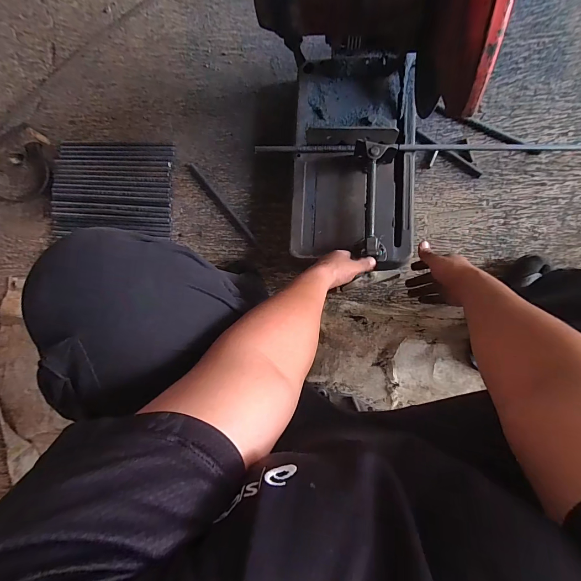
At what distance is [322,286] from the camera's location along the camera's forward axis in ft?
1.527

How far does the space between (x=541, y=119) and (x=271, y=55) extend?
2.065ft

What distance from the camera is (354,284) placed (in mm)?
593

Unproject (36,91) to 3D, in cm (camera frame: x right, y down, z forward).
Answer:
(-65.1, -50.8, 80.3)

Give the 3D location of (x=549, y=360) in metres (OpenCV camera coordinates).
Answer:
(0.222, 0.060, 0.269)

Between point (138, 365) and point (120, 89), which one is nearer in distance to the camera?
point (138, 365)

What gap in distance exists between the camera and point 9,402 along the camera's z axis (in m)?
0.746

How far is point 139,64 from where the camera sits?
2.570 ft

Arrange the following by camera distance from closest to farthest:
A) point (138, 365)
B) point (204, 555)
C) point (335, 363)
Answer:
point (204, 555)
point (138, 365)
point (335, 363)

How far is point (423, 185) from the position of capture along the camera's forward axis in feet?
2.309

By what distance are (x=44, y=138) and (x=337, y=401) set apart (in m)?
0.926

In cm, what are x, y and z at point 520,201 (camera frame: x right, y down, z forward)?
(50.3, -19.4, 68.6)

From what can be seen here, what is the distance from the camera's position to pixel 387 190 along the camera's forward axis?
642 mm

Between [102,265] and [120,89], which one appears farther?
[120,89]

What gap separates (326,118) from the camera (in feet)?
2.185

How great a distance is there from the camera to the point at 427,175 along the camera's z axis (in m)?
0.705

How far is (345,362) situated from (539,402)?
44.2cm

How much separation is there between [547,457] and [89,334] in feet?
1.207

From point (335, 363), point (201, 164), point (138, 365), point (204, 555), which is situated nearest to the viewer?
point (204, 555)

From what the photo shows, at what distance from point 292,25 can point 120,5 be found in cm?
70.0

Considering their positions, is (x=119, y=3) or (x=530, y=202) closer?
(x=530, y=202)

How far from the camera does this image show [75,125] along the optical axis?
777mm

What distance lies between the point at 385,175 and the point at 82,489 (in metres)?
0.663
